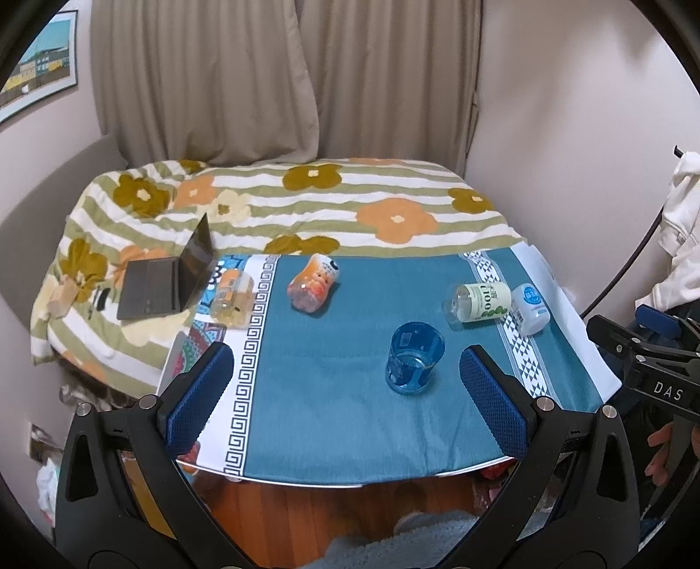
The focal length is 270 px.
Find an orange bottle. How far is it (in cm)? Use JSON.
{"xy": [314, 282], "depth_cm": 40.1}
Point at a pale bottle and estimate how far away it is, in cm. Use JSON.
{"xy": [231, 298], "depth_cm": 37.2}
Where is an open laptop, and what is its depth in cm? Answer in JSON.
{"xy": [169, 280], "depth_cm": 72.2}
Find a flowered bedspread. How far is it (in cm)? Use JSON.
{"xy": [306, 201], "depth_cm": 101.9}
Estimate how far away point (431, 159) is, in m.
1.511
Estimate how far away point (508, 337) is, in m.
0.391
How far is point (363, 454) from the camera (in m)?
0.268
